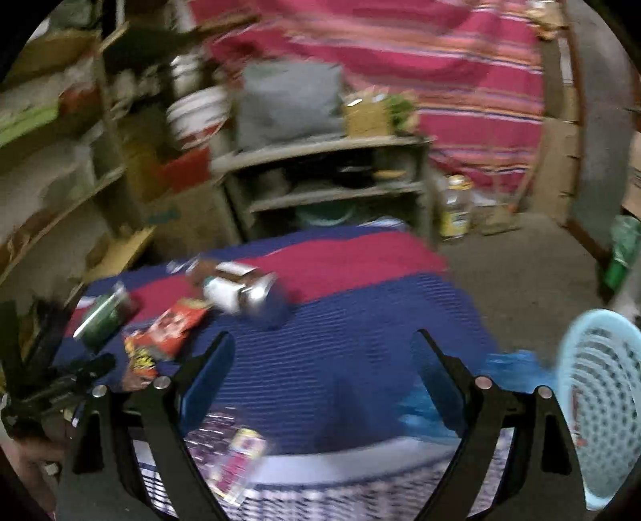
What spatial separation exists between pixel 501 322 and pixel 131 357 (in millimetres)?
1048

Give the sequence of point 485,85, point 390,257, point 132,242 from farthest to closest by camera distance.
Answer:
1. point 485,85
2. point 132,242
3. point 390,257

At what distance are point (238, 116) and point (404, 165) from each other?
0.712 metres

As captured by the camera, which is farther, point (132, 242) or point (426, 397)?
point (132, 242)

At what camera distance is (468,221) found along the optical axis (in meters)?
1.044

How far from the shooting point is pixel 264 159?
78.2 cm

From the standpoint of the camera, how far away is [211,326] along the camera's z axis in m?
0.275

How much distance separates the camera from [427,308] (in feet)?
0.775

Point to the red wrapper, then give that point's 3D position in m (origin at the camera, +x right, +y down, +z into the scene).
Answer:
(172, 325), at (-0.186, 0.077, 0.261)

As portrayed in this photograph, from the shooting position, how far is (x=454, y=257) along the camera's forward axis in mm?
1038

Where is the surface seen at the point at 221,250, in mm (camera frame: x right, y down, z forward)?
(-172, -23, 400)

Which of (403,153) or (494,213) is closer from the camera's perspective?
(403,153)

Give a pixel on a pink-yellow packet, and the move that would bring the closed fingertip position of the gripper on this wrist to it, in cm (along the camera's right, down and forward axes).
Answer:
(240, 461), offset (-6.6, 12.2, 1.3)

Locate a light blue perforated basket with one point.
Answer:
[601,401]

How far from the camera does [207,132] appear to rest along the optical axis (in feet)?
2.814

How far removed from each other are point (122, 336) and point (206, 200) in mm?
577

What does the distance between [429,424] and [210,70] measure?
4.287ft

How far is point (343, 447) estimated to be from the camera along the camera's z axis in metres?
0.151

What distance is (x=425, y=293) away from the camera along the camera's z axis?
0.252 m

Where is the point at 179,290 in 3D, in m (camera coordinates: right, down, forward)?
(-0.221, 0.042, 0.335)
